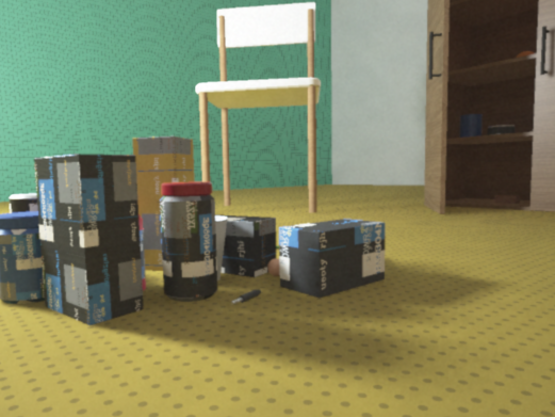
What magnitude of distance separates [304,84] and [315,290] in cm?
108.8

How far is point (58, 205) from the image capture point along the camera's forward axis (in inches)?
16.78

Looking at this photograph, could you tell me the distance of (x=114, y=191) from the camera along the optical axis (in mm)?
423

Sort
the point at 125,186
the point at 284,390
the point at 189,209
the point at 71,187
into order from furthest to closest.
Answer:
the point at 189,209 → the point at 125,186 → the point at 71,187 → the point at 284,390

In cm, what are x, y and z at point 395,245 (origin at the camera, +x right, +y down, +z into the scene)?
(22.5, 7.2, 82.7)

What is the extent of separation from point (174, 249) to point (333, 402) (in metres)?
0.265

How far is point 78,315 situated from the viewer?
0.419 m

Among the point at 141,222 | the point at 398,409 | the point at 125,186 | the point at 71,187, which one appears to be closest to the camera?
the point at 398,409

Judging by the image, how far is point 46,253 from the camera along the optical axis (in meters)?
0.453

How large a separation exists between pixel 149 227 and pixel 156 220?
0.016 metres

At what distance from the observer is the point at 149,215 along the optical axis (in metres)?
0.633

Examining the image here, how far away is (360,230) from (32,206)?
0.443 meters

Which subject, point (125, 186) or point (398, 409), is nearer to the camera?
point (398, 409)

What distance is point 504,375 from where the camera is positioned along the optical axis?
0.306 metres

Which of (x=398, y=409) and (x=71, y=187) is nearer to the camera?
(x=398, y=409)

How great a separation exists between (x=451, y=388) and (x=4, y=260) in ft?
1.532

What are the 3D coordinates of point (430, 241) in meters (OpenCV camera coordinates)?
(0.306, 0.066, 0.870)

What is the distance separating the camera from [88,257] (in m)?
0.403

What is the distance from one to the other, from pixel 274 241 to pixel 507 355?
35.3cm

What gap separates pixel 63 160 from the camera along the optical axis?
41.1cm

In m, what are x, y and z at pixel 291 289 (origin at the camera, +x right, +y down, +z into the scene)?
(0.017, 0.100, 0.527)

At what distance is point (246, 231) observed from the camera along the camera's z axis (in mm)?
591
